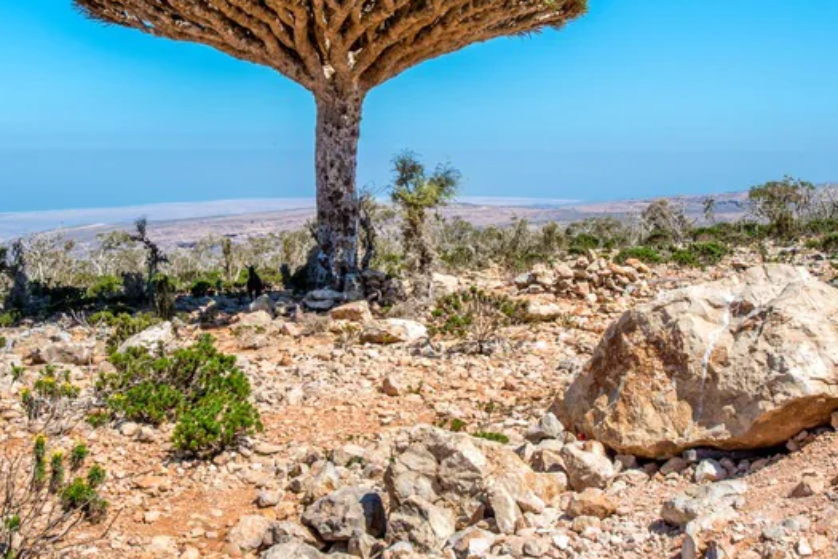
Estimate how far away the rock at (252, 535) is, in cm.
400.8
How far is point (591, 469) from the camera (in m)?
4.04
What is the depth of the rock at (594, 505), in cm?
361.3
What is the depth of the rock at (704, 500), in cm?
335.8
